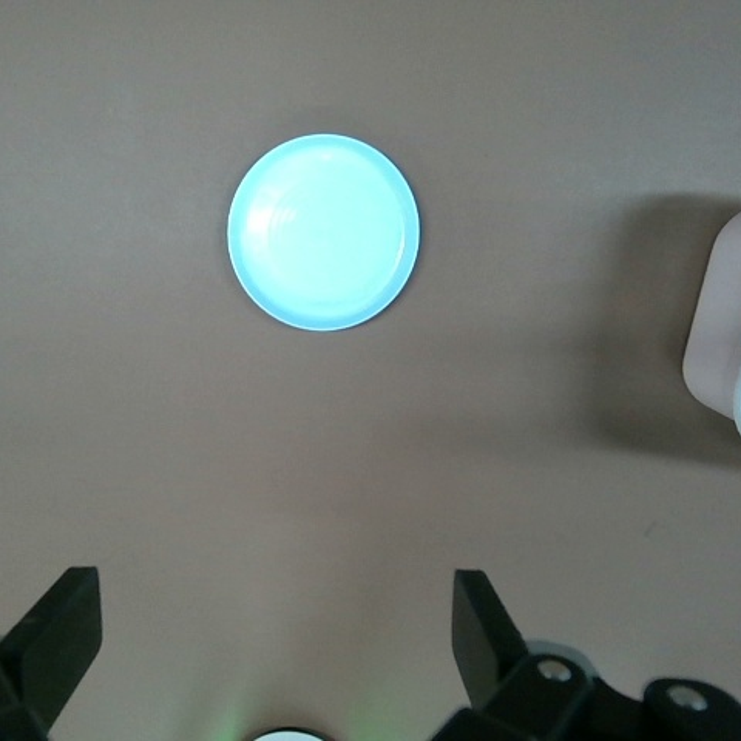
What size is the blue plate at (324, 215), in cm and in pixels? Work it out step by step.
True size ≈ 18.4 cm
Edges: (323, 135), (323, 329)
Size in the image = 329 - 135 = 194 px
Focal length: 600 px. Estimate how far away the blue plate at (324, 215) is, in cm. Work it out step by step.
Distance = focal length × true size / size in the image = 600 × 18.4 / 194 = 56.9 cm
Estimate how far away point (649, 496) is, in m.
0.616
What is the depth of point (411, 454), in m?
0.626
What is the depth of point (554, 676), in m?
0.102
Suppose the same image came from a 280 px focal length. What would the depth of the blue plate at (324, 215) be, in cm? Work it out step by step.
Distance = focal length × true size / size in the image = 280 × 18.4 / 194 = 26.6 cm
